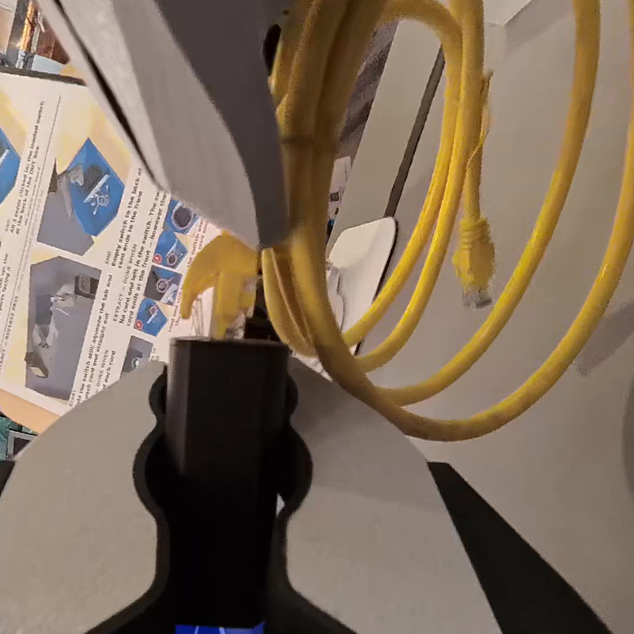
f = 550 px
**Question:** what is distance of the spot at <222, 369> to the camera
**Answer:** Around 9 cm

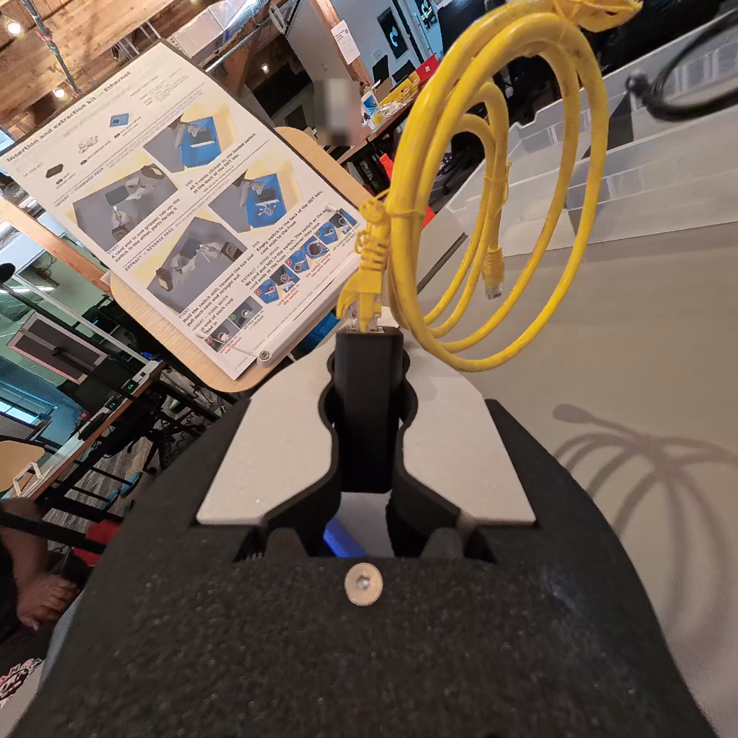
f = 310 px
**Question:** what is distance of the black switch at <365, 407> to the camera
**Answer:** Around 9 cm

